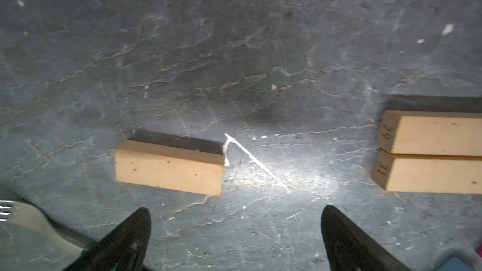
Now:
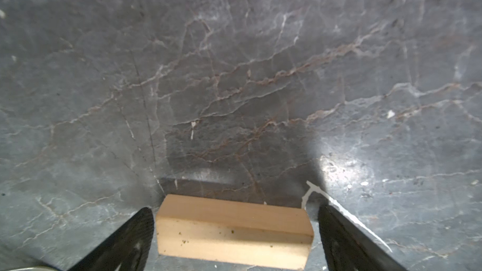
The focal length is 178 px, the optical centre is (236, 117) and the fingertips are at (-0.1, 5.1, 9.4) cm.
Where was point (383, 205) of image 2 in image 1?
[278, 154]
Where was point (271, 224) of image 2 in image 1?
[196, 159]
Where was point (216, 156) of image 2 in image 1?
[162, 112]
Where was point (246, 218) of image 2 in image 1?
[180, 155]
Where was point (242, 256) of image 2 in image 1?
[176, 183]
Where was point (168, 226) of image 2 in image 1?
[123, 156]
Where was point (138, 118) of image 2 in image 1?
[108, 80]
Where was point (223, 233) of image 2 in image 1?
[161, 163]
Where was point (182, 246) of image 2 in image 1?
[133, 173]
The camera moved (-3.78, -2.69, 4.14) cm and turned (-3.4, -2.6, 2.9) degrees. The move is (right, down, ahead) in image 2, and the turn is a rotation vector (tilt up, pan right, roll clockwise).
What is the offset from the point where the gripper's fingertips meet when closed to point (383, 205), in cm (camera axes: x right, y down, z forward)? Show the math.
In image 1: (278, 154)
Lens distortion: small
With the camera's turn undone = (278, 154) rotated by (3.4, 2.6, -2.9) degrees = (288, 141)
Parallax in x = 288 - 383 = -95 px
Pixels from centre = 288 - 236 = 52 px
Depth = (focal length · move right - pixels from centre · move ahead) / parallax = (178 · (-3.78) - 52 · 4.14) / (-95) = (-672.84 - 215.28) / (-95) = -888.12 / (-95) = 9.3 cm
Right of the camera ≈ 7.8 cm
Down from the camera ≈ 4.4 cm
Offset = (right, down, depth) - fingertips = (7.8, 4.4, 9.3) - (-0.1, 5.1, 9.4) = (7.9, -0.7, -0.1) cm
Is that point where the fingertips would close? no
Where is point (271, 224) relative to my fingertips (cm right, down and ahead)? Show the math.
In image 1: (196, 159)
Lens distortion: small
With the camera's turn undone = (196, 159) rotated by (3.4, 2.6, -2.9) degrees = (207, 149)
Parallax in y = 149 - 224 = -75 px
Pixels from centre = 149 - 117 = 32 px
Depth = (focal length · move down - pixels from centre · move ahead) / parallax = (178 · (-2.69) - 32 · 4.14) / (-75) = (-478.82 - 132.48) / (-75) = -611.3 / (-75) = 8.2 cm
Right of the camera ≈ 1.6 cm
Down from the camera ≈ 4.6 cm
Offset = (right, down, depth) - fingertips = (1.6, 4.6, 8.2) - (-0.1, 5.1, 9.4) = (1.7, -0.5, -1.2) cm
Is that point where the fingertips would close? maybe
